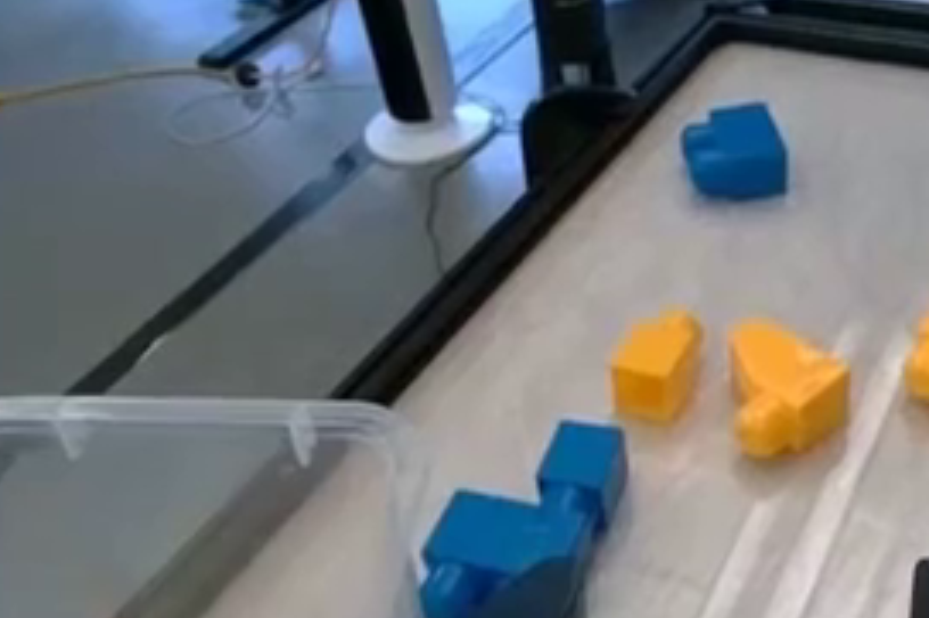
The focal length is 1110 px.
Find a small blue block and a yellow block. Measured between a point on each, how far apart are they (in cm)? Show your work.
Small blue block: pixel (729, 145), depth ≈ 69.0 cm
Yellow block: pixel (790, 377), depth ≈ 53.0 cm
Offset in the image plane ≈ 15.2 cm
Depth offset = 69.0 − 53.0 = 16.0 cm
Straight-line distance = √(offset in the image plane² + depth offset²) = √(15.2² + 16.0²) = 22.1 cm
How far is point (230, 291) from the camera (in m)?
2.183
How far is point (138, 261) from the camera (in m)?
2.296
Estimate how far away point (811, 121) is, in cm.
75.7
